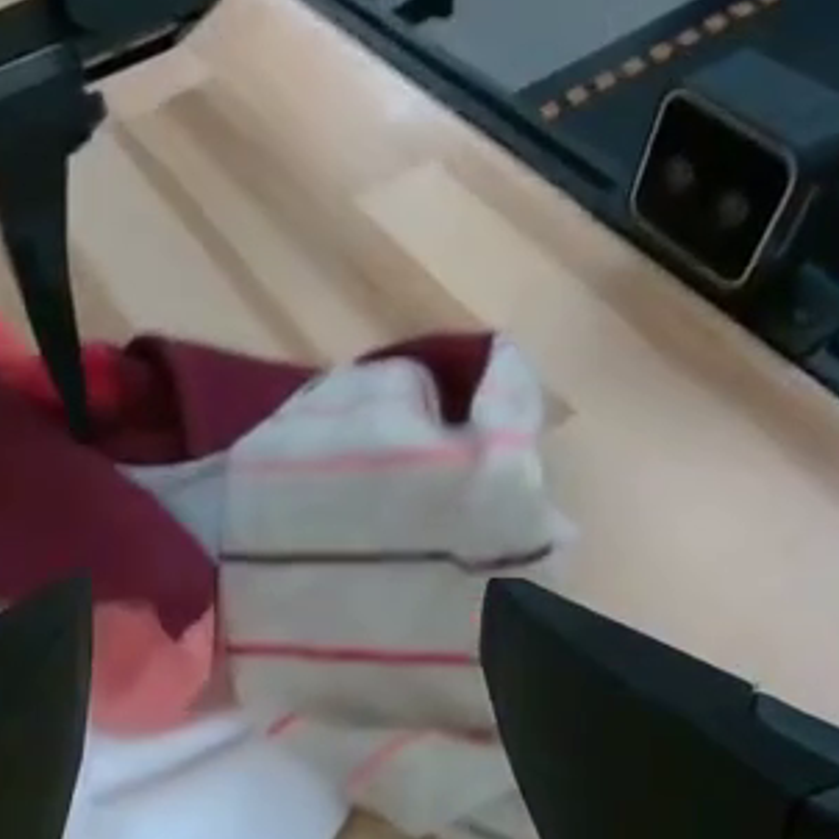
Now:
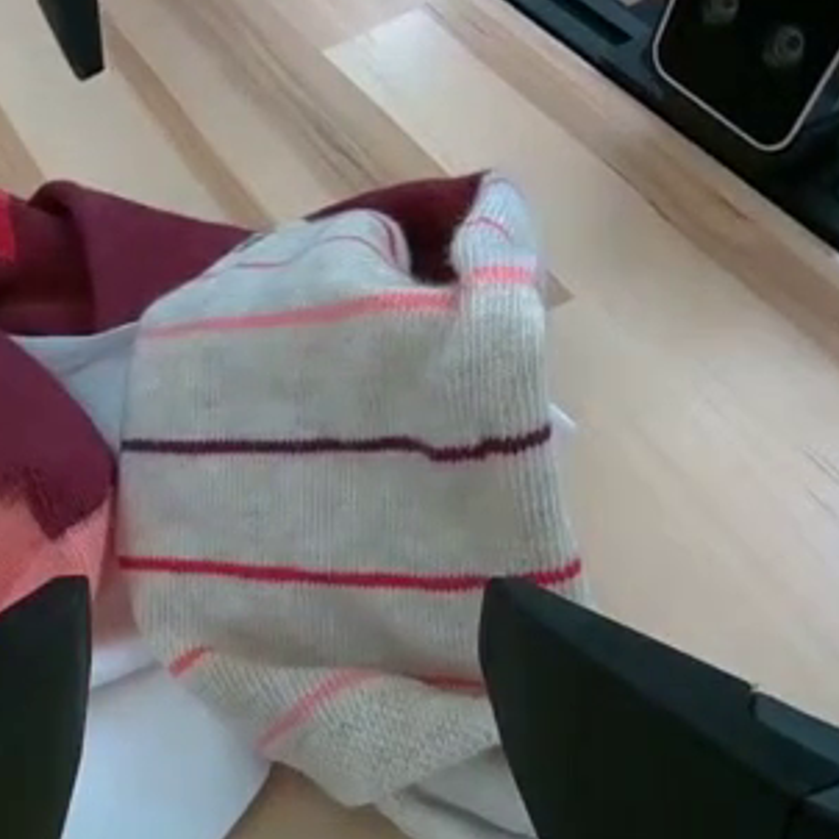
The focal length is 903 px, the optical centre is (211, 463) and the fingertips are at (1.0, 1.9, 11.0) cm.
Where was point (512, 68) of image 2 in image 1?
[515, 211]
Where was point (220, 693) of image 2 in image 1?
[308, 750]
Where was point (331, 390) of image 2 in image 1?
[386, 513]
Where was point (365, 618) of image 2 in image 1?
[421, 688]
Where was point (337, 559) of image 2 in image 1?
[397, 643]
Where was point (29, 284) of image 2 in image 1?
[129, 420]
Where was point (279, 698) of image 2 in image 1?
[355, 753]
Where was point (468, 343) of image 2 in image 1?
[488, 478]
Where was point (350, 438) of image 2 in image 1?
[402, 551]
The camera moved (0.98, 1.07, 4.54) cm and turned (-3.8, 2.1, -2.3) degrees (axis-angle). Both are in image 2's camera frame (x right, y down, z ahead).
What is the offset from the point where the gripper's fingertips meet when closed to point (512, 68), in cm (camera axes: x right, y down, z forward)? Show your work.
Match in image 1: (515, 211)
Lens distortion: small
With the camera's turn undone = (515, 211) rotated by (3.8, -2.1, 2.3) degrees = (495, 161)
Shift in y = 161 - 68 = 93 px
Pixels from centre = 161 - 463 = -302 px
Depth = (focal length × move down - pixels from centre × move ahead) / shift = (903 × 1.07 - (-302) × 4.54) / 93 = (966.21 - (-1371.08)) / 93 = 2337.29 / 93 = 25.1 cm
Right of the camera ≈ 8.5 cm
Down from the camera ≈ -11.2 cm
From the fingertips = (right, down, depth) - fingertips = (8.5, -11.2, 25.1) - (1.0, 1.9, 11.0) = (7.5, -13.1, 14.1) cm
Between the fingers? no
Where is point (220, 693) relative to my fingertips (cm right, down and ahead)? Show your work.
Match in image 1: (308, 750)
Lens distortion: small
With the camera's turn undone = (308, 750) rotated by (3.8, -2.1, 2.3) degrees = (263, 687)
Shift in x = 263 - 220 = 43 px
Pixels from centre = 263 - 211 = 52 px
Depth = (focal length × move right - pixels from centre × move ahead) / shift = (903 × 0.98 - 52 × 4.54) / 43 = (884.94 - 236.08) / 43 = 648.86 / 43 = 15.1 cm
Right of the camera = (x - centre x) × depth / focal length = (220 - 211) × 15.1 / 903 = 0.2 cm
Down from the camera = (y - centre y) × depth / focal length = (693 - 463) × 15.1 / 903 = 3.8 cm
From the fingertips = (right, down, depth) - fingertips = (0.2, 3.8, 15.1) - (1.0, 1.9, 11.0) = (-0.8, 1.9, 4.1) cm
Between the fingers? no
